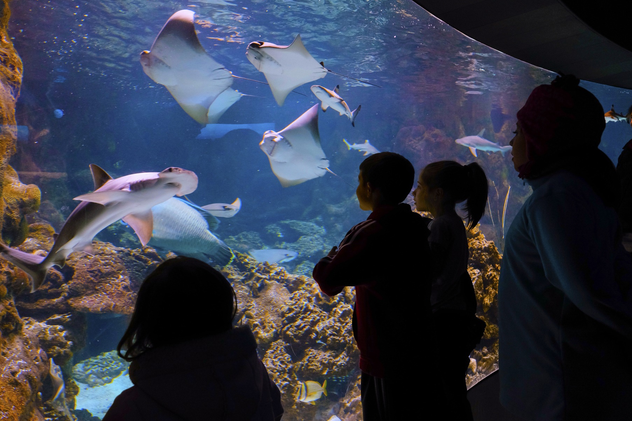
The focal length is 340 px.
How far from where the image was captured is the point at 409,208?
1.50m

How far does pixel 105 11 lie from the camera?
482 inches

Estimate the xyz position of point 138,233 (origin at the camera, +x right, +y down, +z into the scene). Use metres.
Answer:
(-1.54, 0.20, 2.93)

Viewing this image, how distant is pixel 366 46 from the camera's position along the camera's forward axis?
15.0m

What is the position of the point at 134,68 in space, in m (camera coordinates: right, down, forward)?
(-9.75, -7.62, 18.18)

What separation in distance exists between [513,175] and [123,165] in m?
22.2

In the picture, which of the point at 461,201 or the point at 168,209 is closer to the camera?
the point at 461,201

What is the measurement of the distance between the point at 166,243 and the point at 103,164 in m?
14.3

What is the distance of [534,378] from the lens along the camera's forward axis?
132cm

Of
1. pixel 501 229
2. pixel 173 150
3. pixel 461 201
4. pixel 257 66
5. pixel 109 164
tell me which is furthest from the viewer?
pixel 173 150

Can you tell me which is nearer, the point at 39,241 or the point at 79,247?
the point at 79,247

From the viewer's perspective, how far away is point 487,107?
731 inches

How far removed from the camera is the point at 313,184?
21321 mm

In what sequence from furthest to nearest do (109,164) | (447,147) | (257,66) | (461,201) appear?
(109,164) > (447,147) > (257,66) > (461,201)

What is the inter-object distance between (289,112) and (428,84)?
18.6 meters

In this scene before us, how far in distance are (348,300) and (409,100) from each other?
20.4 meters

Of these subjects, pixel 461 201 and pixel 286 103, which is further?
pixel 286 103

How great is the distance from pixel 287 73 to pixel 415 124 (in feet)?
44.5

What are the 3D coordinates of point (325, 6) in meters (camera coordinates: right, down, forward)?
(0.31, -6.76, 11.41)

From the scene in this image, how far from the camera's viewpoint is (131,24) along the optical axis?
13.2 metres

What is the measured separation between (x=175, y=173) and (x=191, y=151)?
21929 millimetres

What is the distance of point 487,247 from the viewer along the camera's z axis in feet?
15.7

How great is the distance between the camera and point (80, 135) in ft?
48.3
